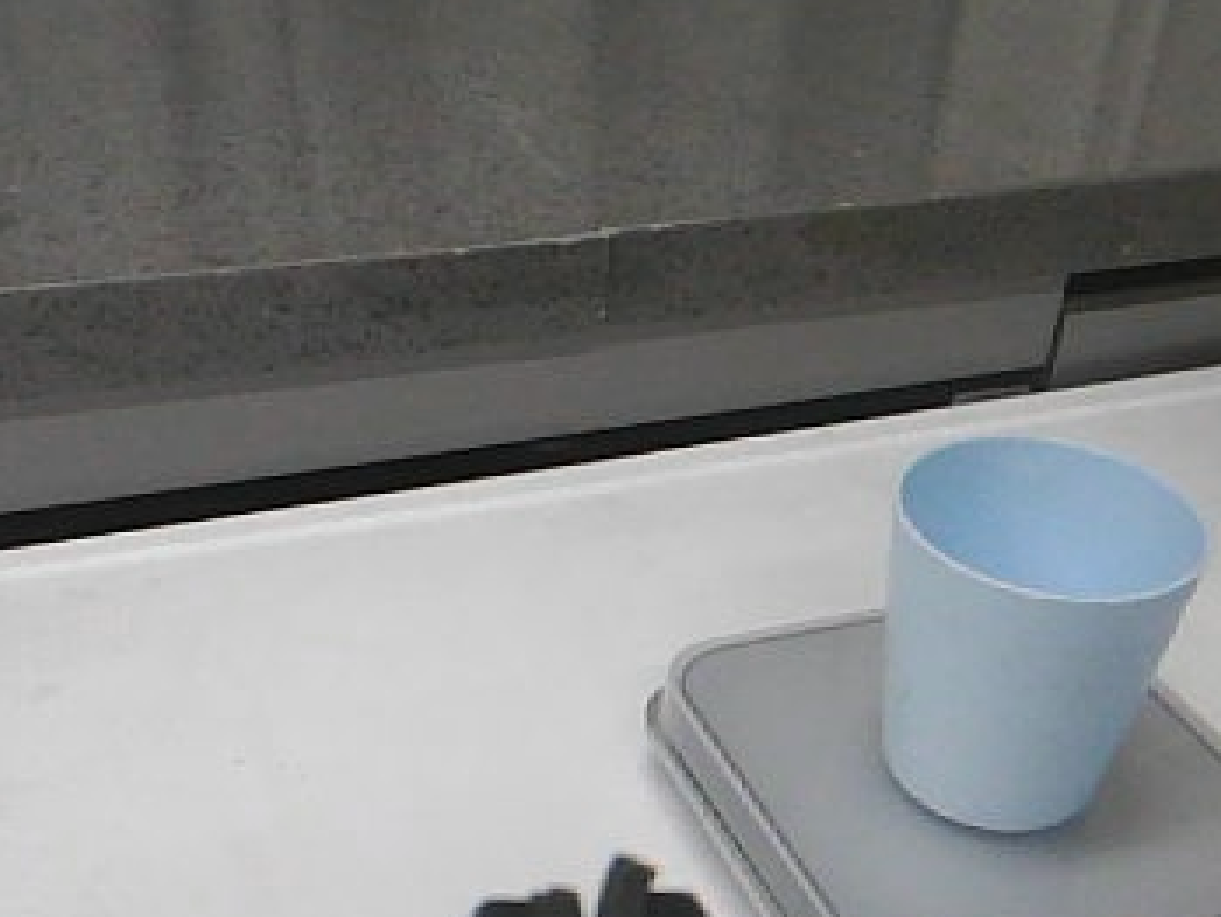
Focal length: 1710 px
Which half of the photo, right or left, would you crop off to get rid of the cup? right
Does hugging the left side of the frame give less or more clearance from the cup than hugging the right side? more
